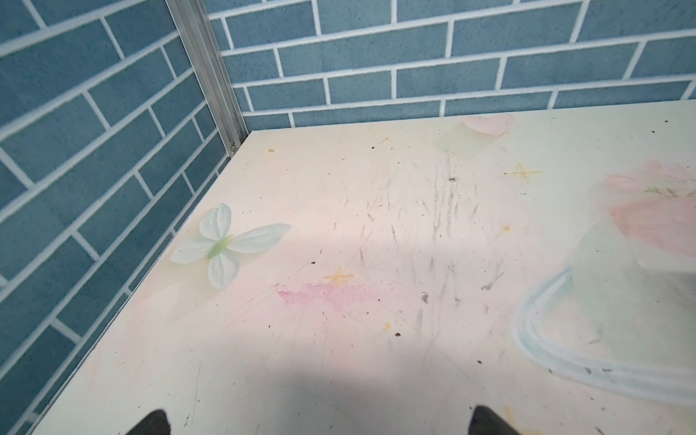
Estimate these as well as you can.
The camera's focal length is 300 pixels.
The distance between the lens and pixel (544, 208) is 0.273 metres.
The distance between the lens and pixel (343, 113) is 0.469 metres.
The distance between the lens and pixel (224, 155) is 0.493 metres.
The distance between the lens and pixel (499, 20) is 0.375 metres.
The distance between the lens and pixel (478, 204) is 0.284 metres.
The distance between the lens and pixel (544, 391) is 0.169 metres.
